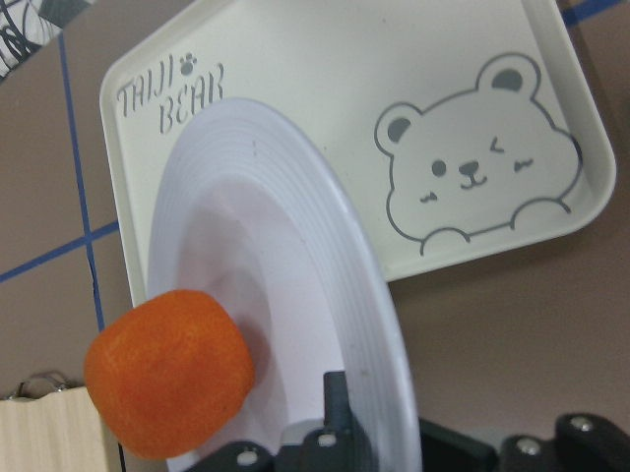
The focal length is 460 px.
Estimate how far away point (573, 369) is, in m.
0.247
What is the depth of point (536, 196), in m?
0.258
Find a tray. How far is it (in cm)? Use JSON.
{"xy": [449, 112], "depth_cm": 28.5}
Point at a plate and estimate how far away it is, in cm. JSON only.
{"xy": [259, 230], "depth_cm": 18.1}
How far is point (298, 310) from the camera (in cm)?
18.2
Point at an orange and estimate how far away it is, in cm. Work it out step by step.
Location: (169, 371)
Edges: (125, 314), (214, 432)
Apparent size = √((214 − 125)² + (432 − 314)²) = 148 px
Physical size ≈ 6.5 cm
Distance = focal length × physical size ÷ apparent size = 460 × 6.5 ÷ 148 = 20.2 cm
